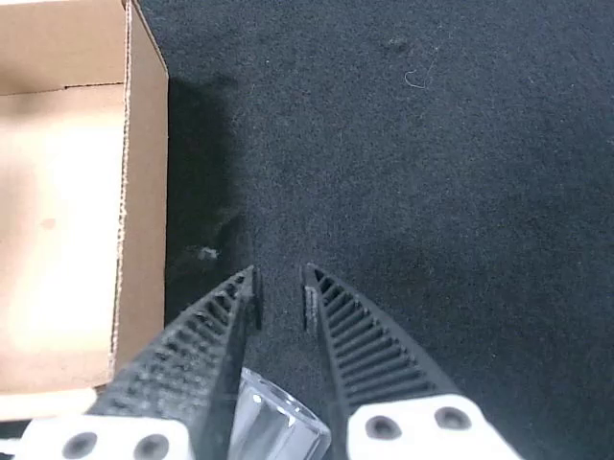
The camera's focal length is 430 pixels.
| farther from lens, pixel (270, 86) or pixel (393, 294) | Pixel (270, 86). |
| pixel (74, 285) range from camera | 7 inches. |
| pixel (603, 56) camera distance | 8 inches. |
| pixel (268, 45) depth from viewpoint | 9 inches. |
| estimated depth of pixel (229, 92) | 8 inches. |
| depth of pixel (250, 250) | 7 inches. |
